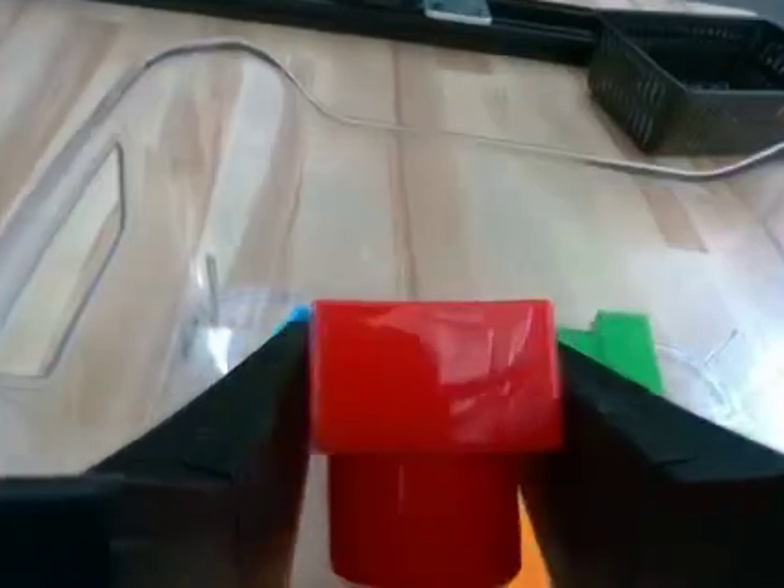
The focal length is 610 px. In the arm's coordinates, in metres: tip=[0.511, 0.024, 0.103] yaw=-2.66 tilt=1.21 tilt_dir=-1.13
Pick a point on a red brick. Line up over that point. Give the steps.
Red brick: at (435, 387)
Where the gripper would land: (357, 586)
Gap right in the image ~ -0.002 m
Gap up in the image ~ -0.021 m (measured in the arm's xy plane; from this camera angle, the point appears above the landing spot)
Image right, in the arm's axes = (cos(yaw), sin(yaw)) = (cos(-2.66), sin(-2.66)) = (-0.886, -0.463)
Image up, in the arm's axes = (-sin(yaw), cos(yaw)) = (0.463, -0.886)
Move = gap right * image right + gap up * image up = -0.002 * (-0.886, -0.463) + (-0.021) * (0.463, -0.886) = (-0.008, 0.020) m
New position = tip + move = (0.511, 0.024) + (-0.008, 0.020) = (0.503, 0.044) m
Length of the move = sqrt((-0.008)**2 + 0.020**2) = 0.022 m
Lined up to begin with (within 0.02 m)? 0.022 >= 0.02, so no
